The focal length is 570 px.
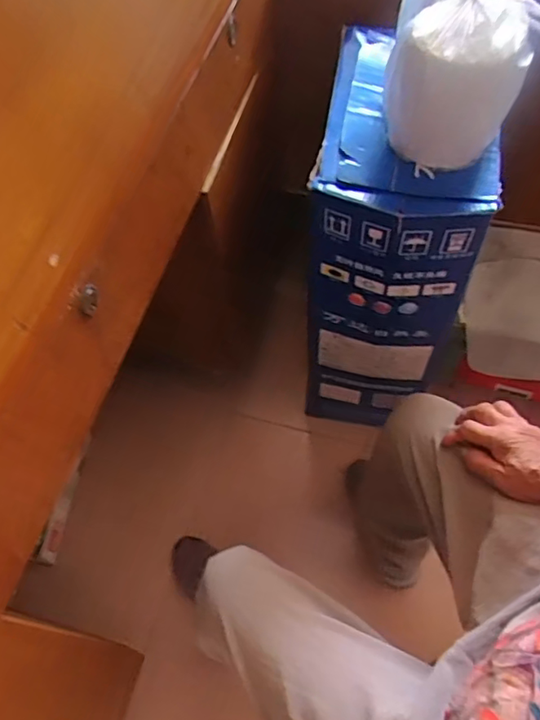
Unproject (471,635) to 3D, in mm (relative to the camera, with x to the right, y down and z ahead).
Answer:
(184, 251, 518)

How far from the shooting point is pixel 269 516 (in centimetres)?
121.6

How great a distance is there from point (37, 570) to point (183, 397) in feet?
1.33

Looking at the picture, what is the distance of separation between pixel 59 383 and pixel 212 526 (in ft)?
2.64

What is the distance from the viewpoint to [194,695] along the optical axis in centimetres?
100.1

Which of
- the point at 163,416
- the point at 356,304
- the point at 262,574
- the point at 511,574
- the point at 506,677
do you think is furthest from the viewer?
the point at 163,416

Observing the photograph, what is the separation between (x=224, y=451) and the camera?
46.46 inches

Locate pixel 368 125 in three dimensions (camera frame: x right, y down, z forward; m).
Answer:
(0.119, -0.285, 0.691)

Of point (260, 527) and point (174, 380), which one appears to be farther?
point (260, 527)

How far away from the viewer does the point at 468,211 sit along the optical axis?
24.24 inches

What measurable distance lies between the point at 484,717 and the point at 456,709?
4.0 cm

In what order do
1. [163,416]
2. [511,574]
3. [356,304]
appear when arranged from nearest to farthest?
1. [511,574]
2. [356,304]
3. [163,416]

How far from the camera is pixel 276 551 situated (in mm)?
1216

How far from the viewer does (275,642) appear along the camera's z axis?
21.26 inches

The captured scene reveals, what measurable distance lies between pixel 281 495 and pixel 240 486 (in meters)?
0.09

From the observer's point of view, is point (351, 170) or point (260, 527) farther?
point (260, 527)

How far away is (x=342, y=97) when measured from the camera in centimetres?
78.2

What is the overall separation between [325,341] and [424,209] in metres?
0.32

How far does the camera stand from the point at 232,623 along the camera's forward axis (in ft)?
1.87

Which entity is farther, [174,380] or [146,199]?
[174,380]

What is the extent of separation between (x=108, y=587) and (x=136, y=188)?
2.716 ft

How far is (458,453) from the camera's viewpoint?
2.023 feet

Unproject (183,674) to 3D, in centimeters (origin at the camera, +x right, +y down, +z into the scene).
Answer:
(-15.7, 56.8, 102.8)
